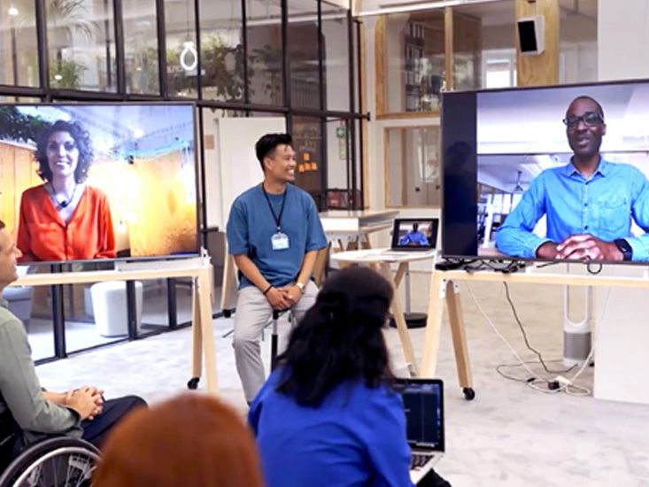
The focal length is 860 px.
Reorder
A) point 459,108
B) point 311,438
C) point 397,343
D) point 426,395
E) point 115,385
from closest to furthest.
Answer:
point 311,438 < point 426,395 < point 459,108 < point 115,385 < point 397,343

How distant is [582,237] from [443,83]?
266 inches

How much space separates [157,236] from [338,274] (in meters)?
2.58

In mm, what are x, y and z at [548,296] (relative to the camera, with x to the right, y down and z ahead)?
(2163, 509, 8462)

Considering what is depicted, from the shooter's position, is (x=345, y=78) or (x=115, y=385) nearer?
(x=115, y=385)

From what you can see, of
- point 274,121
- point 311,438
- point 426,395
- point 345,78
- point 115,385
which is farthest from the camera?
point 345,78

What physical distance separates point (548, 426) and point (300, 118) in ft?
18.2

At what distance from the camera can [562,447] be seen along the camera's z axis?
159 inches

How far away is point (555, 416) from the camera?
453 cm

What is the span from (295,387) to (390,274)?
3.58 meters

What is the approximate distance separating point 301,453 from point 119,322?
4953 millimetres

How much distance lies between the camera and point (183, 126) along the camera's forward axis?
460 cm

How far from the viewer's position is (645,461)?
12.6ft

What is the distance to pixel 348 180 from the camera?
1031 cm

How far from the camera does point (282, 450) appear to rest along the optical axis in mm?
1976

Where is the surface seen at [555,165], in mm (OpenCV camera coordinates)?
(1066, -362, 4045)

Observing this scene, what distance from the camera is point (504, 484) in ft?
11.9

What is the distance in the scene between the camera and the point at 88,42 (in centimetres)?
637

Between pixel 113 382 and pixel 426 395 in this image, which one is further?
pixel 113 382

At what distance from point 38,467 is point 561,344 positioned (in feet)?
14.8

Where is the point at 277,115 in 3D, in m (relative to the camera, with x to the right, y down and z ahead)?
(-0.47, -1.28, 8.65)

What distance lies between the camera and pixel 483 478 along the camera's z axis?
369 cm
